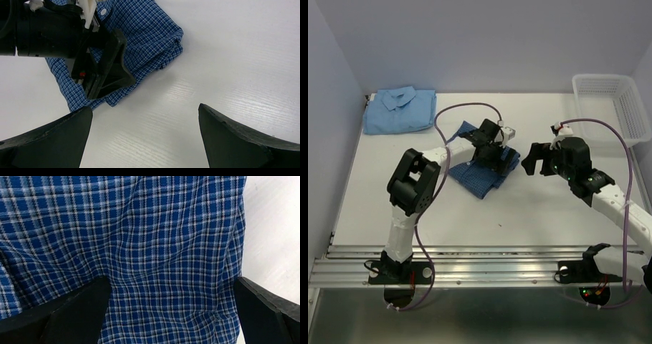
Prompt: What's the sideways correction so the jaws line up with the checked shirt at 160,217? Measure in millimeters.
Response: Left 5 mm.

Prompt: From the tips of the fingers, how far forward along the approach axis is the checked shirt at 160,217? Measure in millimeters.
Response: 17 mm.

